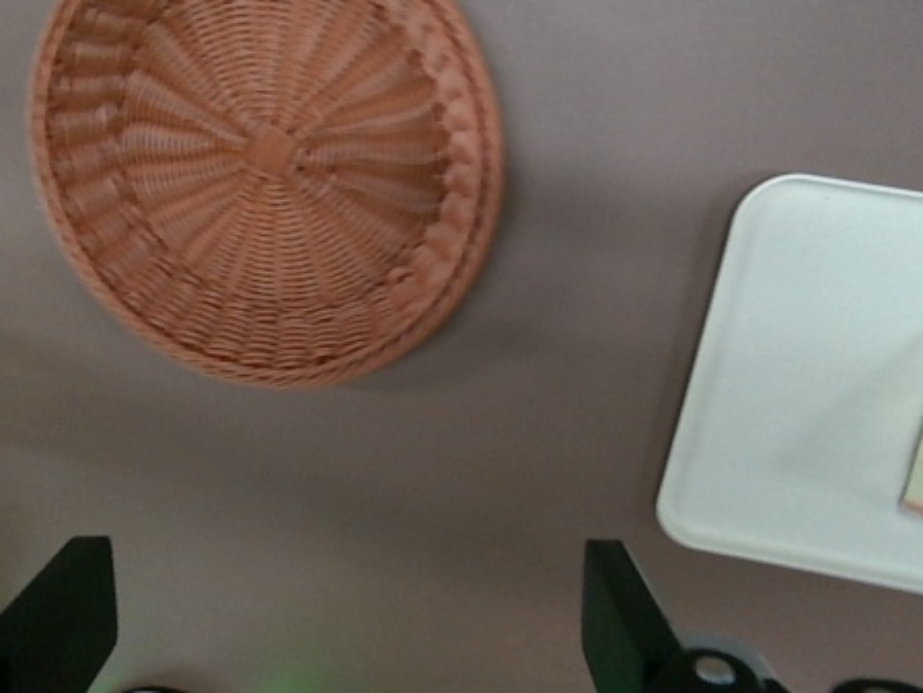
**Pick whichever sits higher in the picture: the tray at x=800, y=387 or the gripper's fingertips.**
the tray at x=800, y=387

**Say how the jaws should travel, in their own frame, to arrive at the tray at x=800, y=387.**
26.3 centimeters to the right; 6.5 centimeters down; 34.0 centimeters forward

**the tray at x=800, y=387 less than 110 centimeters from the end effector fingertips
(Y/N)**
Y

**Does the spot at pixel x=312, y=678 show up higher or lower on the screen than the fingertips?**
lower

